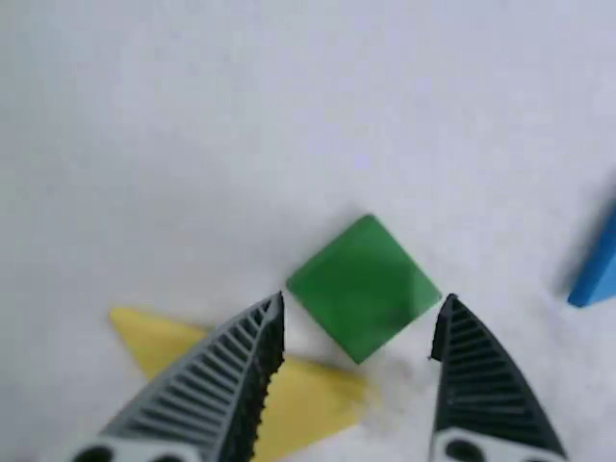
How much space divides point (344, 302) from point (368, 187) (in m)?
0.036

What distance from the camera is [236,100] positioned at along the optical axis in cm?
12.5

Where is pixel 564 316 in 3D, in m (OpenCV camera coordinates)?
(0.089, 0.030, 0.146)

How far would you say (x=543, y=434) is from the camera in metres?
0.083

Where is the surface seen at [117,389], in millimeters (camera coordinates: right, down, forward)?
(-58, 53, 142)

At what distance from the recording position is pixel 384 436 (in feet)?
0.496

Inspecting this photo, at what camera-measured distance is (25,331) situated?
5.34 inches

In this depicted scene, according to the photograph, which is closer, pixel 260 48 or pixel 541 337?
pixel 260 48

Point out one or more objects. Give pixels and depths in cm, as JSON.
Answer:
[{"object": "green square", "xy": [361, 274], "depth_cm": 13.3}]

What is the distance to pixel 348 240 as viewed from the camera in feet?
0.427

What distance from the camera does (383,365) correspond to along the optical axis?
0.146m

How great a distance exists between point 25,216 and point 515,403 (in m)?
0.135

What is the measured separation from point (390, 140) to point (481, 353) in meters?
0.063

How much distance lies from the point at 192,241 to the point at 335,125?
0.180ft

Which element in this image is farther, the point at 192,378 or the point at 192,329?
the point at 192,329

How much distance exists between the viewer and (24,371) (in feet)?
0.455

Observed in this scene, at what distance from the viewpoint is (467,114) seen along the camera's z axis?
0.129 metres
